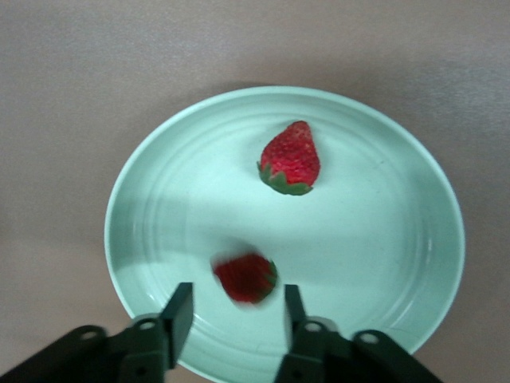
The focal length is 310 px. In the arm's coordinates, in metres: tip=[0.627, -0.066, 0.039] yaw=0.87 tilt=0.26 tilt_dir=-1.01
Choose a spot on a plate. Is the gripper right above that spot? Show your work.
Plate: pixel (382, 239)
Spot straight below the gripper: (243, 284)
Error right in the picture ≈ 0.082 m
Error up in the picture ≈ 0.026 m
Picture right, in the arm's axes = (cos(yaw), sin(yaw)) = (cos(0.87), sin(0.87)) = (0.645, 0.764)
Picture up, in the arm's axes = (-sin(yaw), cos(yaw)) = (-0.764, 0.645)
Move = error right · picture right + error up · picture up = 0.082 · (0.645, 0.764) + 0.026 · (-0.764, 0.645) = (0.033, 0.079) m
Target = tip + move = (0.627, -0.066) + (0.033, 0.079) = (0.660, 0.013) m
Length of the move = √(0.033² + 0.079²) = 0.086 m
Lined up (within 0.02 m)? 0.086 ≥ 0.02, so no
